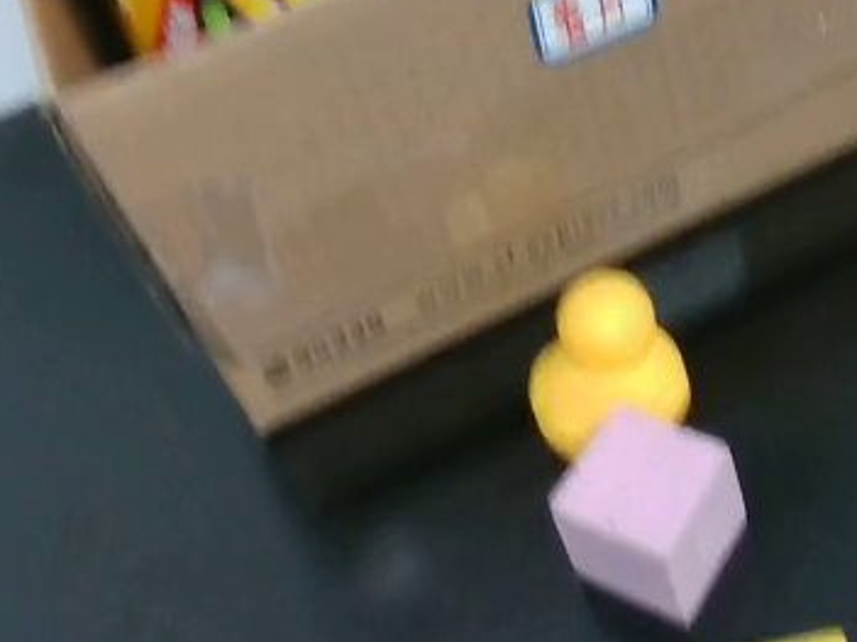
**Question:** The pale pink cube near (648, 506) less wide than 3 cm? Reply YES or NO.
**Answer:** NO

**Question:** Find the distance between the yellow duck near (614, 360) and the pale pink cube near (648, 506).
**Answer:** Straight line: 5.3 cm.

